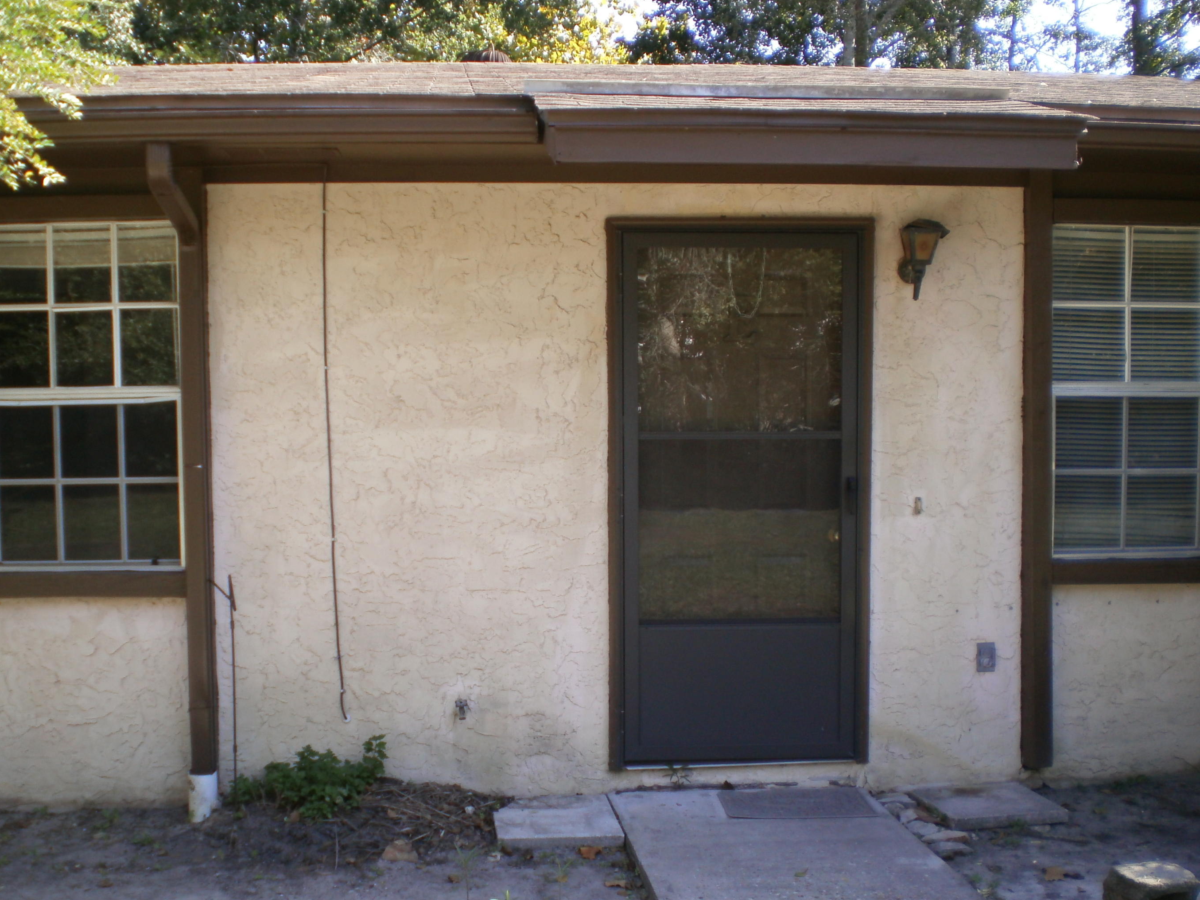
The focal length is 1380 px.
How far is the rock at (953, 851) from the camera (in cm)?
467.6
